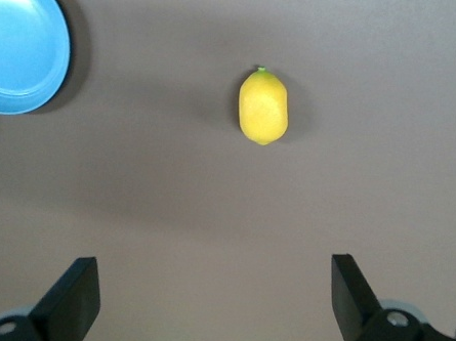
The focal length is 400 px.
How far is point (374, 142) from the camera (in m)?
0.503
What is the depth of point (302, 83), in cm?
49.4
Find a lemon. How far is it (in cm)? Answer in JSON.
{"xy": [264, 105], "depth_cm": 44.6}
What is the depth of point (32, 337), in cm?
10.0
